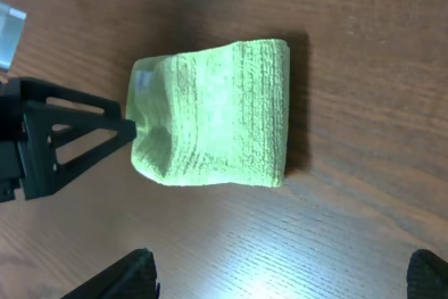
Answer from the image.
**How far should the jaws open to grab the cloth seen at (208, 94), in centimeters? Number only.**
11

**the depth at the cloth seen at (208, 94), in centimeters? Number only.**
30

